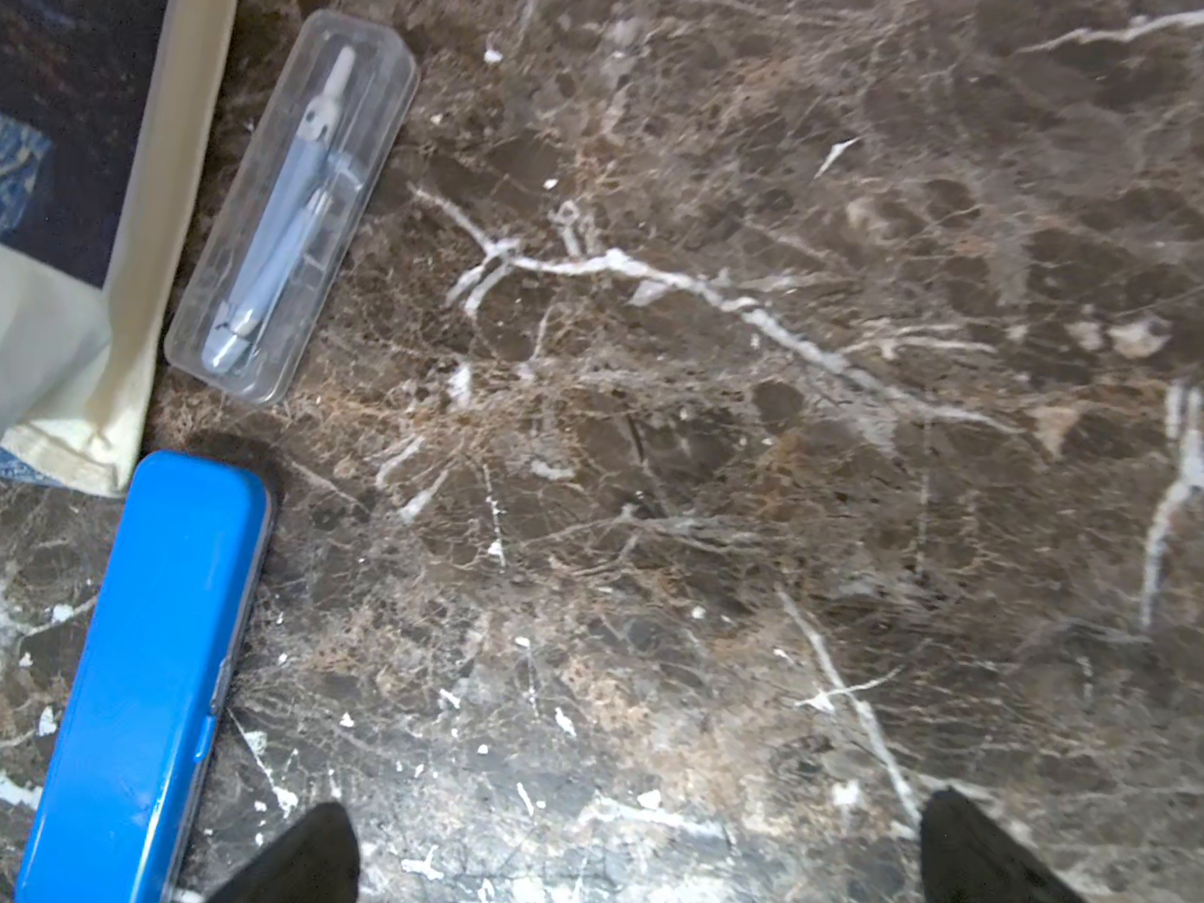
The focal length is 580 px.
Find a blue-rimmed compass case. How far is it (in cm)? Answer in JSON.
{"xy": [150, 683], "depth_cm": 20.0}
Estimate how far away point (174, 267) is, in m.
0.230
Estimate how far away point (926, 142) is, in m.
0.196
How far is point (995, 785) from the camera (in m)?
0.173
